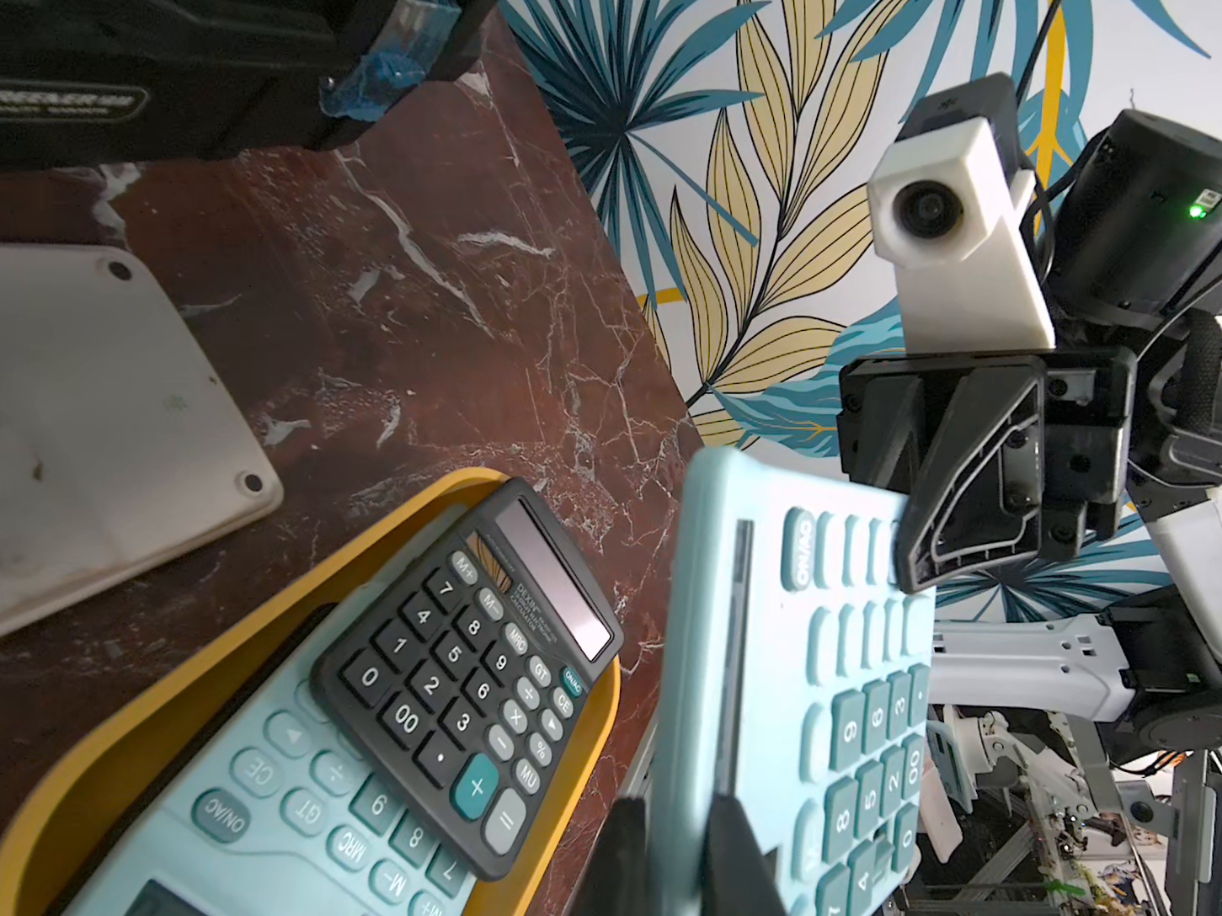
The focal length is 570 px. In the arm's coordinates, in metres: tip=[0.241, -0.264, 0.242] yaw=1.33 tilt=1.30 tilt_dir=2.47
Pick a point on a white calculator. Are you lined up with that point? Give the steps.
White calculator: pixel (249, 838)
Going straight down, the gripper lands at: (209, 860)
Gap right in the picture ≈ 0.010 m
Gap up in the picture ≈ 0.007 m
Picture right, in the arm's axes = (cos(yaw), sin(yaw)) = (cos(1.33), sin(1.33)) = (0.238, 0.971)
Picture up, in the arm's axes = (-sin(yaw), cos(yaw)) = (-0.971, 0.238)
Move = gap right × picture right + gap up × picture up = 0.010 × (0.238, 0.971) + 0.007 × (-0.971, 0.238) = (-0.004, 0.011) m
New position = tip + move = (0.241, -0.264) + (-0.004, 0.011) = (0.237, -0.253) m
Distance to move = √((-0.004)² + 0.011²) = 0.012 m
Lined up (within 0.02 m)? 0.012 < 0.02, so yes
